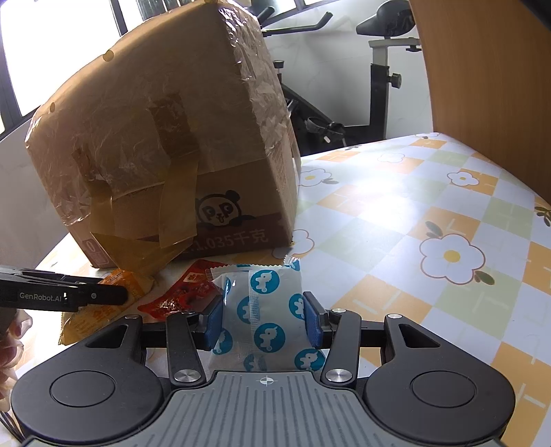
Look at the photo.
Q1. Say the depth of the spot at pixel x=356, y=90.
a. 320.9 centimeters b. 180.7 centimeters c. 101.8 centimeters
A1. c

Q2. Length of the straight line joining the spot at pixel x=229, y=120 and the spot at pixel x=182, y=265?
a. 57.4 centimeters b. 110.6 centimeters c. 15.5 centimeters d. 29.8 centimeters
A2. c

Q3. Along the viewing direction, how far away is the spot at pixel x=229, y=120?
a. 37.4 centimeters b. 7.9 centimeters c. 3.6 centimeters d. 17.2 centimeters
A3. d

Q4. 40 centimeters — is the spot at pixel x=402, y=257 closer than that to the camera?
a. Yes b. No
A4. a

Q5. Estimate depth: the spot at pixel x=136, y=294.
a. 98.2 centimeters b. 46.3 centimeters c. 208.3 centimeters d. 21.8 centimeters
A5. d

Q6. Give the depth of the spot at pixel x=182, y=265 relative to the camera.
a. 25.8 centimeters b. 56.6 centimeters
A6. a

